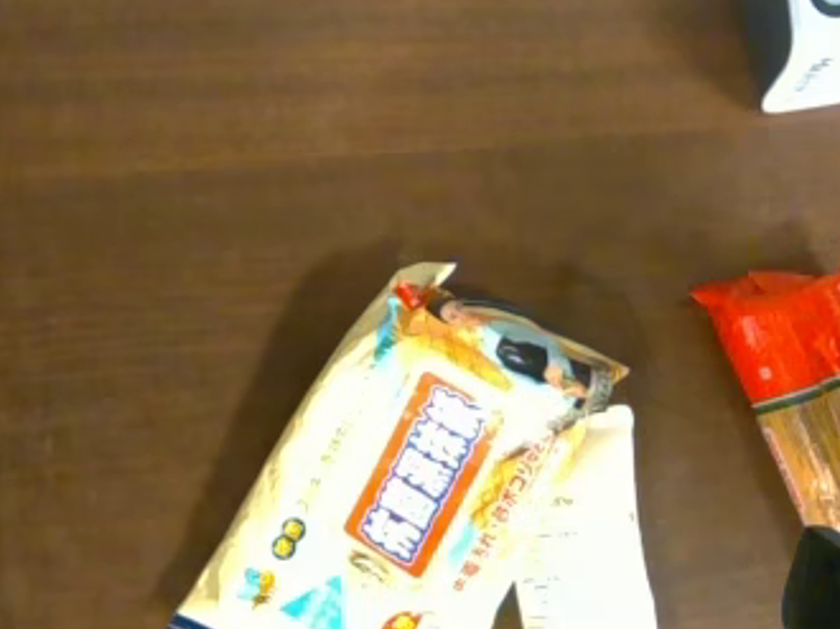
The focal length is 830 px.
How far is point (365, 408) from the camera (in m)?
0.381
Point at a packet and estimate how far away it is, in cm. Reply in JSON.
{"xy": [357, 579], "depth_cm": 36.9}
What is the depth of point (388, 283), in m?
0.433
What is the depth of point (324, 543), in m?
0.373
